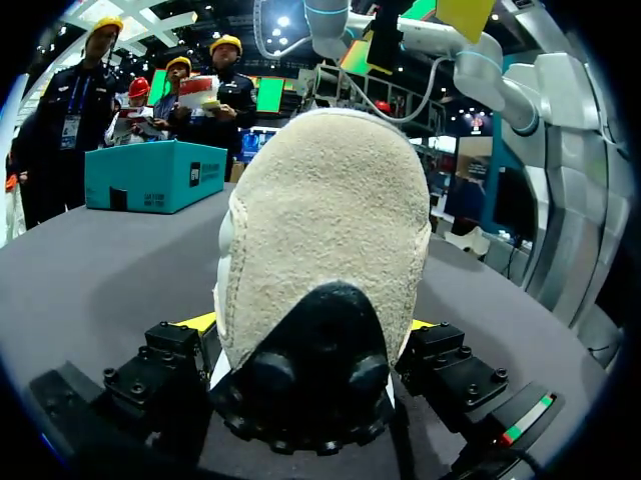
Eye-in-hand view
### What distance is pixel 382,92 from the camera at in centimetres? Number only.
200

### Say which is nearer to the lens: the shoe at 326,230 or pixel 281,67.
shoe at 326,230

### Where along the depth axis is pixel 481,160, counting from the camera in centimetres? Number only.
260

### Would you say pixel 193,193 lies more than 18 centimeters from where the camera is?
yes

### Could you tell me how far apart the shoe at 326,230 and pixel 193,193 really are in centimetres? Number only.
48

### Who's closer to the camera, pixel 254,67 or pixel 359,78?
pixel 359,78

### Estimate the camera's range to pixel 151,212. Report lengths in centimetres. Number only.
33

